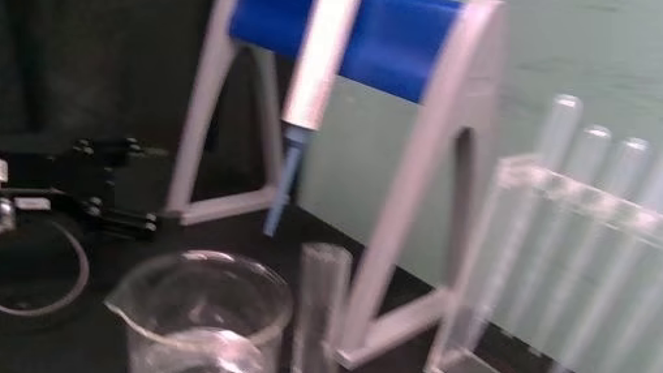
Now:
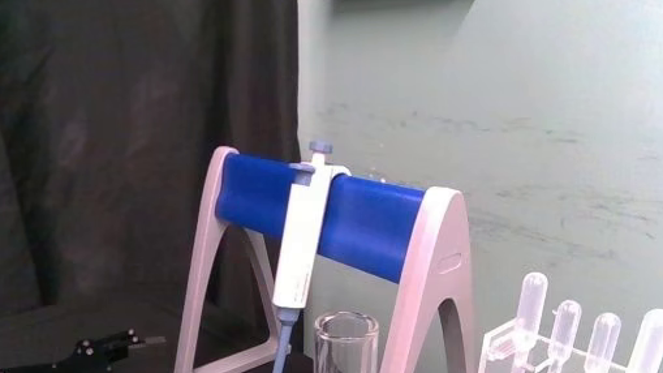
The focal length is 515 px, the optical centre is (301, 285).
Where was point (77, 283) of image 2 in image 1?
[66, 114]
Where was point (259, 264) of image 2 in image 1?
[266, 98]
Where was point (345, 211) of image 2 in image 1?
[374, 26]
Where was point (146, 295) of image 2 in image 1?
[139, 135]
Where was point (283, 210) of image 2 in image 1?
[303, 22]
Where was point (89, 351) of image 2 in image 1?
[88, 150]
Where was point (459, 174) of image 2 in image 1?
hidden
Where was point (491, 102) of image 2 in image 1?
out of view
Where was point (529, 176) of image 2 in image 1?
[556, 48]
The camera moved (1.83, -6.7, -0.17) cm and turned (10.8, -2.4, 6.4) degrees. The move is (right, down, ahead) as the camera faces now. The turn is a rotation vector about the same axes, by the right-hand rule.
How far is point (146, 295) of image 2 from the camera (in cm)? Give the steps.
Same point in image 1: (139, 135)
Lens distortion: small
With the camera's turn undone = (139, 135) rotated by (-10.8, 2.4, -6.4) degrees = (158, 254)
Shift in y = 254 - 295 = -41 px
Pixels from centre = 254 - 285 = -31 px
Depth = (focal length * move down - pixels from centre * move ahead) / shift = (515 * (-6.7) - (-31) * (-0.17)) / (-41) = (-3450.5 - 5.27) / (-41) = -3455.77 / (-41) = 84.3 cm
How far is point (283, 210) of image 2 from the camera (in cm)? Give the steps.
Same point in image 1: (303, 22)
Lens distortion: small
With the camera's turn undone = (303, 22) rotated by (-10.8, 2.4, -6.4) degrees = (302, 135)
Shift in y = 135 - 210 = -75 px
Pixels from centre = 135 - 285 = -150 px
Depth = (focal length * move down - pixels from centre * move ahead) / shift = (515 * (-6.7) - (-150) * (-0.17)) / (-75) = (-3450.5 - 25.5) / (-75) = -3476 / (-75) = 46.3 cm
